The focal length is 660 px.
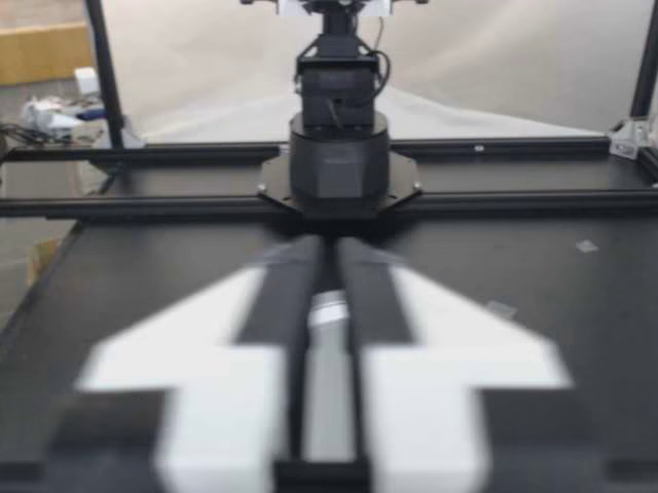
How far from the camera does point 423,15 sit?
1.058 metres

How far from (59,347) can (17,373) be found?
42 millimetres

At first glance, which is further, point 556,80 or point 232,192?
point 556,80

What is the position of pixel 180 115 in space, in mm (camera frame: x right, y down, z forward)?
(-225, -217, 1012)

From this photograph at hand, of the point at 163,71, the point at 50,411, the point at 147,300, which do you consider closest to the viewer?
the point at 50,411

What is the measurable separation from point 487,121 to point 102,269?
2.197 ft

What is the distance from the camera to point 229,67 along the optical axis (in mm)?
1008

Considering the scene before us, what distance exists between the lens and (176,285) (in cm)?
67.8

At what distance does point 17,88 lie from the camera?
131.12 inches

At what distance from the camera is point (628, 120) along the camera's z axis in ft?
3.035

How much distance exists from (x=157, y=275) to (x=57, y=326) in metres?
0.115

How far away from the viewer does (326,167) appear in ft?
2.534

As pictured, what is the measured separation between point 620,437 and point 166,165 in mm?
692

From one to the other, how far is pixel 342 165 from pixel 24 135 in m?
0.510

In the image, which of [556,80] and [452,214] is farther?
[556,80]

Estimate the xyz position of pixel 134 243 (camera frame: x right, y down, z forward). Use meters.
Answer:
(-0.219, -0.013, 0.749)

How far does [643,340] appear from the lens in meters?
0.586

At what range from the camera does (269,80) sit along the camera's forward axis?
3.455ft

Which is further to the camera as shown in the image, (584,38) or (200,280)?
(584,38)

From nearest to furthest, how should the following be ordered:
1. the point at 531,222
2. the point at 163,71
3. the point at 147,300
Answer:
1. the point at 147,300
2. the point at 531,222
3. the point at 163,71

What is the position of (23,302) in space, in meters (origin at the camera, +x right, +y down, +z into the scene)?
(-0.300, 0.047, 0.649)

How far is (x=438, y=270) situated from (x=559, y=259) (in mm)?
135

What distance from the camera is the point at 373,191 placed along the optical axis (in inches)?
31.60
